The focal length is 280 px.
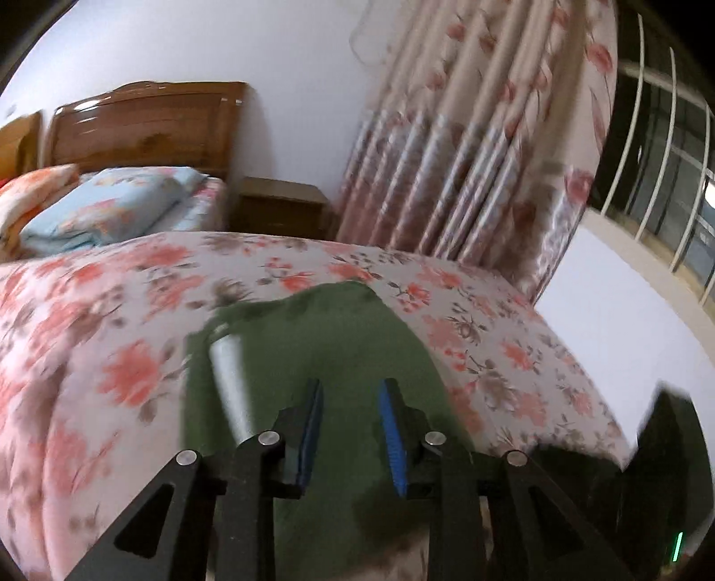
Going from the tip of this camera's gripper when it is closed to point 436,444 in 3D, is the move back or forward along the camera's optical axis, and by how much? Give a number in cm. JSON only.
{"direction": "back", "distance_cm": 6.0}

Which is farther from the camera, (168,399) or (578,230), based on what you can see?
(578,230)

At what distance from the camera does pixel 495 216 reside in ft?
1.864

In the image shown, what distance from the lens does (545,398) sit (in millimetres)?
330

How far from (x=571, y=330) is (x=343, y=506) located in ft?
2.033

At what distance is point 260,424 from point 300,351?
0.210 ft

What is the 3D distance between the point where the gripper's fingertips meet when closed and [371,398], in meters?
0.052

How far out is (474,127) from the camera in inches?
22.60

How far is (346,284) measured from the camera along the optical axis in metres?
0.294

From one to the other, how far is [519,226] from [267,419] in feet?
2.448

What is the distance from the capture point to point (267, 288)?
347mm

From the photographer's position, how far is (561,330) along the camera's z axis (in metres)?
0.506

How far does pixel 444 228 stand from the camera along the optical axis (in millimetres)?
707

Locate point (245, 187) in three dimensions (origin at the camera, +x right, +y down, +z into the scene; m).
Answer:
(-0.591, -0.692, 1.330)

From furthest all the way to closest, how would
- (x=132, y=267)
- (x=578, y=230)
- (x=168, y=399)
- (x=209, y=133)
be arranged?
(x=209, y=133), (x=578, y=230), (x=132, y=267), (x=168, y=399)

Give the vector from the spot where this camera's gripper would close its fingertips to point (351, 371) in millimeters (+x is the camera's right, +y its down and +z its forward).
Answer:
(0, 7, 60)

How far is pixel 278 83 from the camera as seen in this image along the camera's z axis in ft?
3.745

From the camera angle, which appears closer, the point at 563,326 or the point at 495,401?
the point at 495,401

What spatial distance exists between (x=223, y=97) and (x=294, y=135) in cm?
51.7

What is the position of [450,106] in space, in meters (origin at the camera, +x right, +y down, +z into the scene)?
(0.309, -0.644, 0.638)

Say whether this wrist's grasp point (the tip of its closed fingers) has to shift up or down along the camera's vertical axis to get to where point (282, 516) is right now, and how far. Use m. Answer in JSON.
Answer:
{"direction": "down", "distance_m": 0.076}

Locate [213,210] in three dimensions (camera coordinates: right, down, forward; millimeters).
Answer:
(-611, -452, 1048)

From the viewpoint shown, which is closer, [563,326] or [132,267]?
[132,267]

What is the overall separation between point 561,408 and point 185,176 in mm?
1540

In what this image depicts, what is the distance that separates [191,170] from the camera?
1100 mm

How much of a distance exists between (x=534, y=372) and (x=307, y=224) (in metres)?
1.359

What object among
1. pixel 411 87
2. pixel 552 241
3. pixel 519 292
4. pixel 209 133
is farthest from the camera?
pixel 209 133
